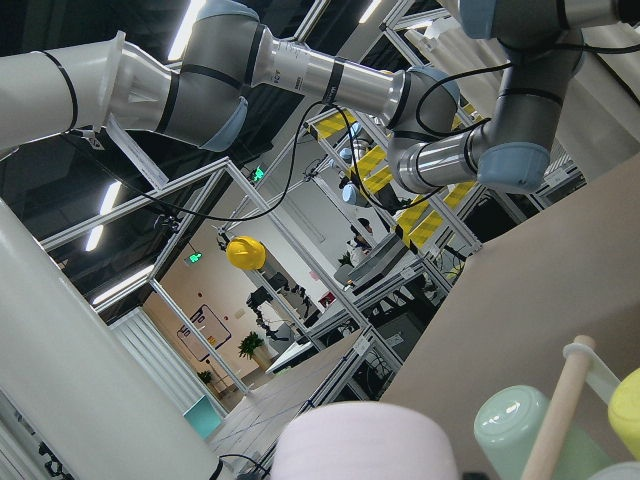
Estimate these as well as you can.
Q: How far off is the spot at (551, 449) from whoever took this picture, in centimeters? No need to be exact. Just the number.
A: 25
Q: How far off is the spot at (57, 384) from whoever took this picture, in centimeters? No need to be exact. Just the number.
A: 51
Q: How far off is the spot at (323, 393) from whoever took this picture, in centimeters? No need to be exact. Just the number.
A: 162
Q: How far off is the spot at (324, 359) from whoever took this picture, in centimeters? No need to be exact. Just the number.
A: 199
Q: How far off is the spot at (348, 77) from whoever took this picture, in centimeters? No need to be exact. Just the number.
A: 86
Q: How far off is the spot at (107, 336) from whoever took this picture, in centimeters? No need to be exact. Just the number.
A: 56
